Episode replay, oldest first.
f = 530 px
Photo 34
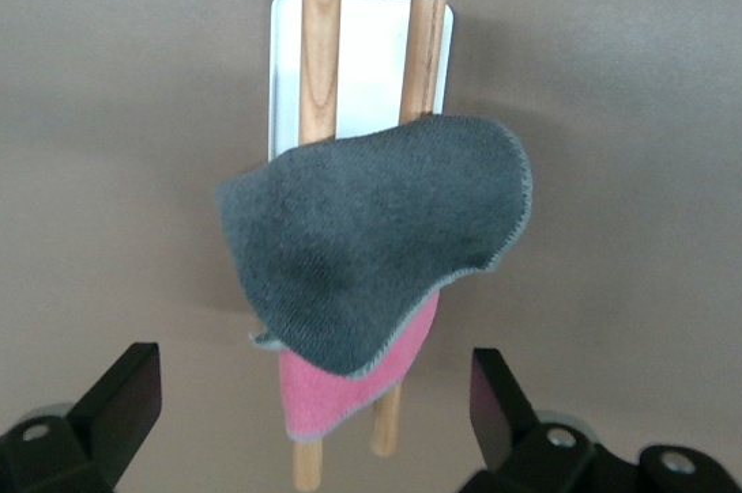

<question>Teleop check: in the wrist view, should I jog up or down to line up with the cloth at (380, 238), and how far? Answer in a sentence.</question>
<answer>In the wrist camera image, the vertical offset of the cloth at (380, 238) from the gripper's pointing line is 32 millimeters up.</answer>
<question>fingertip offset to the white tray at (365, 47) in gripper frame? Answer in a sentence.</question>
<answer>The TCP reaches the white tray at (365, 47) after a tool-frame translation of 19 millimeters right, 124 millimeters up and 158 millimeters forward.</answer>
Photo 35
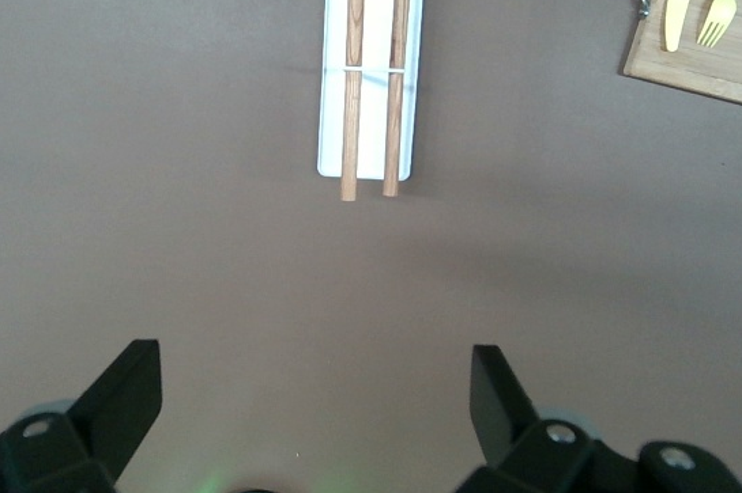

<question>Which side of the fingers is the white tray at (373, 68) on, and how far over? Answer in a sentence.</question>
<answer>Compared with the fingertips, the white tray at (373, 68) sits off to the side by 32 millimeters right.</answer>
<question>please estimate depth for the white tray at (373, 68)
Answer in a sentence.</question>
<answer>Looking through the camera, the white tray at (373, 68) is about 512 millimeters away.</answer>
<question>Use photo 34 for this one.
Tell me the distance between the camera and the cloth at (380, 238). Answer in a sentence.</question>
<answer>The photo places the cloth at (380, 238) at a depth of 214 millimeters.</answer>
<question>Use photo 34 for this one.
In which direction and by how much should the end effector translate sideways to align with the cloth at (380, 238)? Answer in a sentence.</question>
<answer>The side offset from the fingertips to the cloth at (380, 238) works out to 23 millimeters right.</answer>
